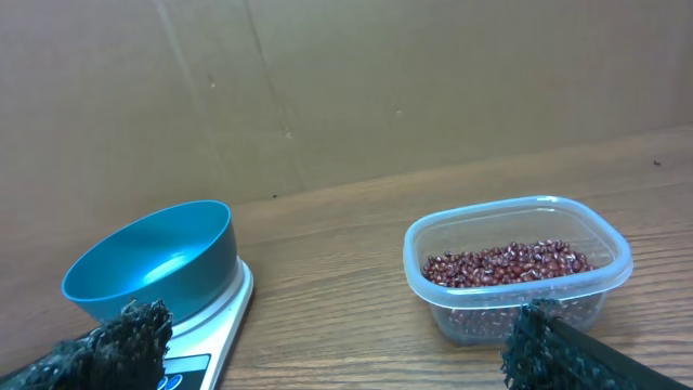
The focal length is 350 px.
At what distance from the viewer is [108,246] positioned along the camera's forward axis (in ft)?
1.301

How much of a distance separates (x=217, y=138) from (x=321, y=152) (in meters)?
0.185

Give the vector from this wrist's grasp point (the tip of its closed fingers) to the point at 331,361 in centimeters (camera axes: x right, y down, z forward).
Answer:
(-1.0, 11.1, 21.1)

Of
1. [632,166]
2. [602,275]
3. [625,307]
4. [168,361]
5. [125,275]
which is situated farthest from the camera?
[632,166]

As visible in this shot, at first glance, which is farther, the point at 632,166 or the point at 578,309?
the point at 632,166

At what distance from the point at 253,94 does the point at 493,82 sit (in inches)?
14.85

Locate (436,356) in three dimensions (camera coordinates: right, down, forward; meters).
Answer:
(0.076, 0.133, 0.285)

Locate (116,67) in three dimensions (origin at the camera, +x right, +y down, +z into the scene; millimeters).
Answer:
(-376, -208, 577)

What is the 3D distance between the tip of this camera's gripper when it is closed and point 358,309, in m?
0.272

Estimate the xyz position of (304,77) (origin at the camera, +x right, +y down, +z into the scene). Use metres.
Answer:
(-0.061, -0.184, 0.556)

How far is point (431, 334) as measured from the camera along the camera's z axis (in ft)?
1.002

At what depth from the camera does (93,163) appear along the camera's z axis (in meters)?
0.663

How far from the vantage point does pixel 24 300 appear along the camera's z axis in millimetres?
533

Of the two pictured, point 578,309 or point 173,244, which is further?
point 173,244

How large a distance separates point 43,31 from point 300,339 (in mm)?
635

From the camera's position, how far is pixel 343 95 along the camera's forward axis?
564 mm

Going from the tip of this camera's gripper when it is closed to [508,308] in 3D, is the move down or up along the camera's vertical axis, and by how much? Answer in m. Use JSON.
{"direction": "down", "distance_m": 0.044}

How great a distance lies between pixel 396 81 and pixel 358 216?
21.7 cm

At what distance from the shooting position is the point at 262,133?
1.987 feet

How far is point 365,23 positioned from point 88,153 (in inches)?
21.96

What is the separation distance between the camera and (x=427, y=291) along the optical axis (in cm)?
25.6

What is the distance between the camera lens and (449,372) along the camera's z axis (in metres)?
0.271

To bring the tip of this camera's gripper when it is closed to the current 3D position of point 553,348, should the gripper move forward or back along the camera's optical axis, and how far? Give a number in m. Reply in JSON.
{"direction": "back", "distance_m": 0.017}

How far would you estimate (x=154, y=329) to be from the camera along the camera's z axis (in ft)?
0.286

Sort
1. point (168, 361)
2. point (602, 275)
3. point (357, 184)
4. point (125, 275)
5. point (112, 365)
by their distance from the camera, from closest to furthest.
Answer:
point (112, 365)
point (602, 275)
point (168, 361)
point (125, 275)
point (357, 184)

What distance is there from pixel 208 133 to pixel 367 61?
300mm

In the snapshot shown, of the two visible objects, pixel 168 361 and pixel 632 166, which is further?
pixel 632 166
